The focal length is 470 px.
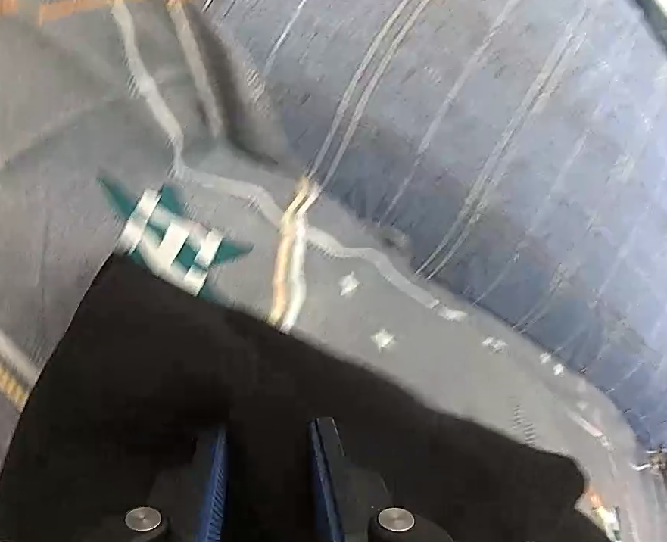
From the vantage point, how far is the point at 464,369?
35.0 centimetres

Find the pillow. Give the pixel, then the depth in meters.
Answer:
(461, 92), 0.404 meters

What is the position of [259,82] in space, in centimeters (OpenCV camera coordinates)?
(-5.8, -16.0, 36.8)

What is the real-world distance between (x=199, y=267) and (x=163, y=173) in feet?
0.23

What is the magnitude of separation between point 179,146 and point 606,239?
0.48m

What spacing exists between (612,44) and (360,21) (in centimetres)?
30.7

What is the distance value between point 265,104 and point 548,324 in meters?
0.41

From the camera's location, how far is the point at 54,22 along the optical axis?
0.17m

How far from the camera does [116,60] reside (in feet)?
0.73

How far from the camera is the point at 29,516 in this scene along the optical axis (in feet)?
0.29

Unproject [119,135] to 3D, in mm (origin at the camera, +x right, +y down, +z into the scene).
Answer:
(-111, -76, 224)

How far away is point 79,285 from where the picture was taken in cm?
17.3

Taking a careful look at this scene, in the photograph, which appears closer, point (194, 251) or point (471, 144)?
point (194, 251)

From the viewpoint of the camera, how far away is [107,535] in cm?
6.1

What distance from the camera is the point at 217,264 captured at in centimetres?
24.9

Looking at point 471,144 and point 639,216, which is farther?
point 639,216

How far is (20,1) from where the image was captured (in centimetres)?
15.3

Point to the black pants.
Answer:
(158,372)

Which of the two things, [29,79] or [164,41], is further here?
[164,41]
